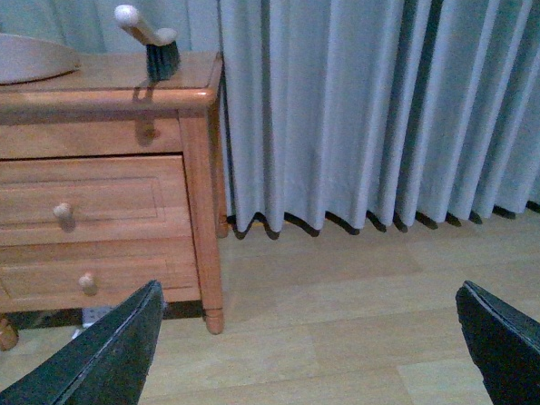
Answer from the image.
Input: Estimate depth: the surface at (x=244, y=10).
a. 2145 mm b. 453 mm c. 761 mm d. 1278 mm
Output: c
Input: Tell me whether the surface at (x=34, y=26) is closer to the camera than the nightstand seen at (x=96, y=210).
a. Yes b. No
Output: b
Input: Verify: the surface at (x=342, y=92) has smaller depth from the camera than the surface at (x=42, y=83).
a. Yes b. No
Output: b
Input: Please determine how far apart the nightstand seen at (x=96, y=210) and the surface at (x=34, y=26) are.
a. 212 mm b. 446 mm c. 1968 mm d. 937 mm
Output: b
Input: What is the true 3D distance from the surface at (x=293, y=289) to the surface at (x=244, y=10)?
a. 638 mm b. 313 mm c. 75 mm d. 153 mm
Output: a
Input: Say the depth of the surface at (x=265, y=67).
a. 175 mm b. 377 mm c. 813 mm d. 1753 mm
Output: c
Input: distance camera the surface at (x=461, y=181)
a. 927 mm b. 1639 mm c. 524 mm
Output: a
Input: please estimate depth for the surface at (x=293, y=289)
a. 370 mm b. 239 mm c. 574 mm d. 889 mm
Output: d
